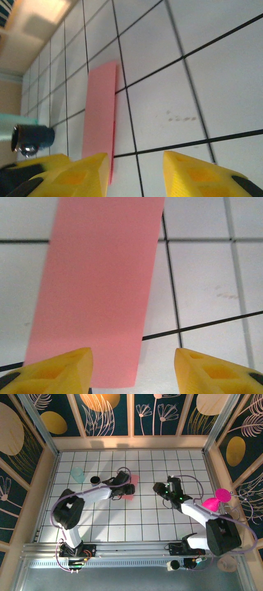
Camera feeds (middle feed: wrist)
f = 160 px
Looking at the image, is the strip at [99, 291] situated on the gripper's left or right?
left

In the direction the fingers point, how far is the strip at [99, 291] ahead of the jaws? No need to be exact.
around 7 cm

